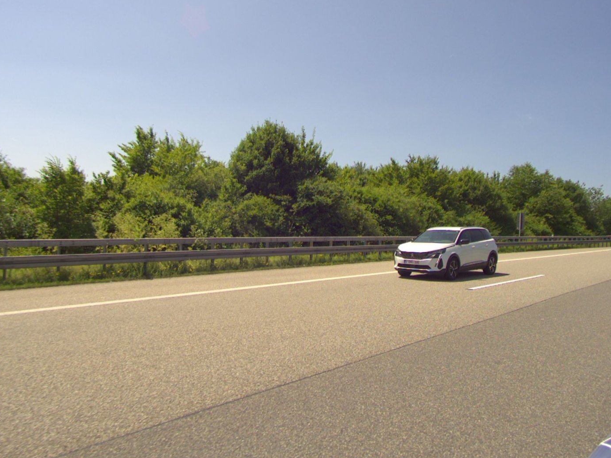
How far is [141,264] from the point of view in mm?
13730

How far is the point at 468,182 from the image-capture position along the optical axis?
43.9m

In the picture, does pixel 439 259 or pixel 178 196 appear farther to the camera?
pixel 178 196

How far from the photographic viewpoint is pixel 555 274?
15.7 meters

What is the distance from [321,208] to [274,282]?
1345cm

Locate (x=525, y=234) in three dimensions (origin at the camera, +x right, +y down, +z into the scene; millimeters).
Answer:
(20761, 472, 43792)

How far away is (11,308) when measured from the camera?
784 centimetres

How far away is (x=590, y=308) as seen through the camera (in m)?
8.95

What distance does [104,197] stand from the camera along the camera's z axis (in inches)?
707

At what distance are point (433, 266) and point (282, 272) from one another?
195 inches

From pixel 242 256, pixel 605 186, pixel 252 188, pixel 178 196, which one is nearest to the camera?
pixel 242 256

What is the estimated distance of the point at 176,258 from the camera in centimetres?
1410

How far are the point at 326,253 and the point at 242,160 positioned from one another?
878 cm

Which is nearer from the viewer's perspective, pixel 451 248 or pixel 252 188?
pixel 451 248

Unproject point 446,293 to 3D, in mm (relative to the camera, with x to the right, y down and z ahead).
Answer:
(3271, 1463, 10623)

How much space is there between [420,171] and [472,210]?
5645 mm

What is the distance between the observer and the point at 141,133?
84.8ft

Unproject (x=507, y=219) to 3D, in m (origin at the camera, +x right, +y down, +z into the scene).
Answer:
(19.25, -0.91, 44.14)

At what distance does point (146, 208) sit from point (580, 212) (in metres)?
60.6

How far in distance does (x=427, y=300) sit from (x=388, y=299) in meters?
0.81

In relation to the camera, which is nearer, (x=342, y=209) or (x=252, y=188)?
(x=252, y=188)

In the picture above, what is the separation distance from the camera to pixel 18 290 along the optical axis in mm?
10130

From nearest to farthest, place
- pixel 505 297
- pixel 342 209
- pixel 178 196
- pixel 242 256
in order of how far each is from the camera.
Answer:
pixel 505 297 < pixel 242 256 < pixel 178 196 < pixel 342 209
